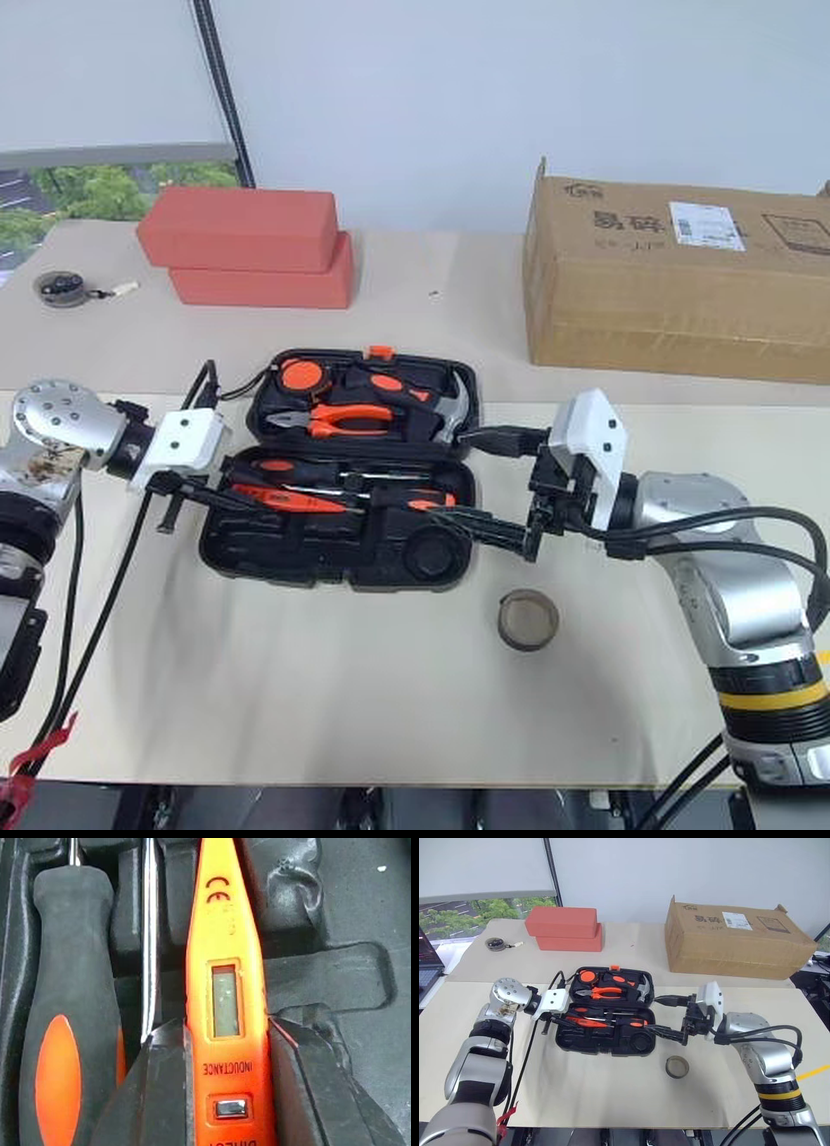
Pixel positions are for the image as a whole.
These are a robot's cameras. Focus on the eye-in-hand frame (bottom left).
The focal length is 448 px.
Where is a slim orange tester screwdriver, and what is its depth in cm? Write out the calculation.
Location: (226, 1009)
Opposite edges: (186, 1003), (264, 1000)
Span in the image = √((264 - 186)² + (1003 - 1000)²) = 78 px
Physical span ≈ 1.6 cm
Distance = focal length × physical span / span in the image = 448 × 1.6 / 78 = 9.2 cm
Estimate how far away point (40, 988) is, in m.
0.110
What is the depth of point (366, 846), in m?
0.130
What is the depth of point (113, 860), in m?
0.128
